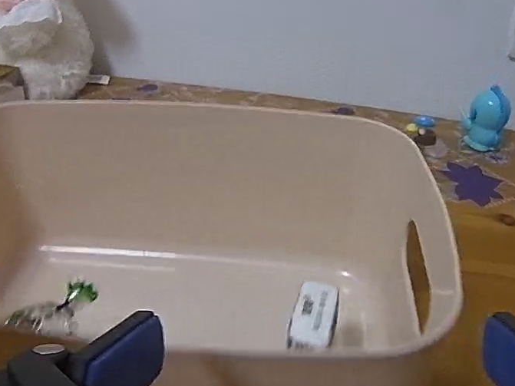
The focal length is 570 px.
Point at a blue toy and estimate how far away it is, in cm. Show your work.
Pixel: (486, 117)
Endpoints: (475, 149), (497, 85)
Size in pixels = sqrt((497 - 475)^2 + (149 - 85)^2) = 68 px
True size: about 7.4 cm
Distance = focal length * true size / size in pixels = 570 * 7.4 / 68 = 62.0 cm
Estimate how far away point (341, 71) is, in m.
0.675
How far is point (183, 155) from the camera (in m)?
0.377
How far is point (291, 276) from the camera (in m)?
0.400
